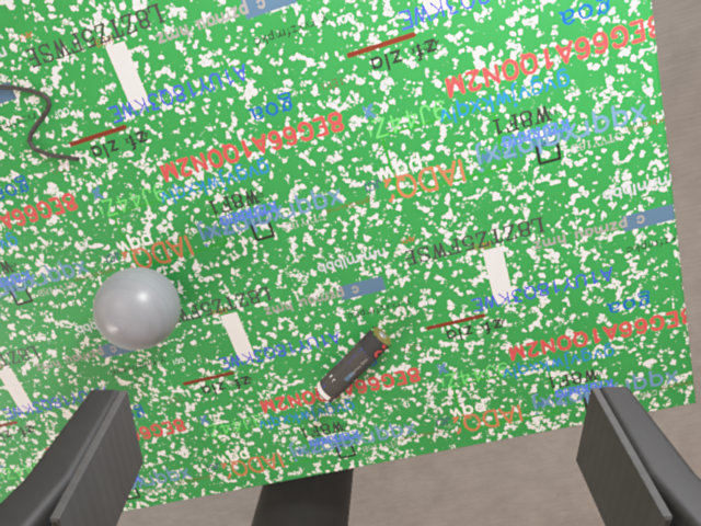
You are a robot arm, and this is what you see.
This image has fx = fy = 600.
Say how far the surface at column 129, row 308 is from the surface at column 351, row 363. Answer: 15cm.
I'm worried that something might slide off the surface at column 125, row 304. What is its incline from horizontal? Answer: 34 degrees.
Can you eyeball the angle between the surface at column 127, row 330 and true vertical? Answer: 81 degrees.
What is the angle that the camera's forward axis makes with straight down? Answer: 23 degrees.
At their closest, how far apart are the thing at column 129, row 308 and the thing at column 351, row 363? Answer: 11cm.
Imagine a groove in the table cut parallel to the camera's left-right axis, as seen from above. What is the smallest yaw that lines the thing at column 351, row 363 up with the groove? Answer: 51 degrees.
